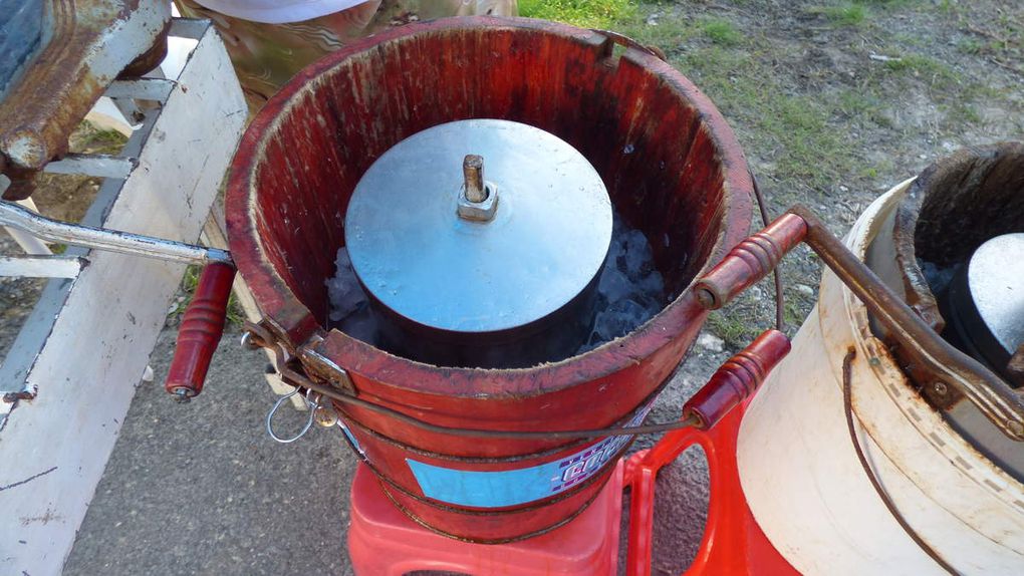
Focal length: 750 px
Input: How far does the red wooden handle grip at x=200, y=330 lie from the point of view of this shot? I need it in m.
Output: 0.518 meters.
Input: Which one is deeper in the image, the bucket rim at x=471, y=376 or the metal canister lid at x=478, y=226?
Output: The metal canister lid.
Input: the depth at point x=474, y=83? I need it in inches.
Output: 30.1 inches.
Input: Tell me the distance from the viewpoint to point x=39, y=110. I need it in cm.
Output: 51.6 centimeters.
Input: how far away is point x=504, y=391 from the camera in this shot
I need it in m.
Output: 0.455 meters.
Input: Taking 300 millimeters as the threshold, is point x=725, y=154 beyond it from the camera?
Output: Yes.
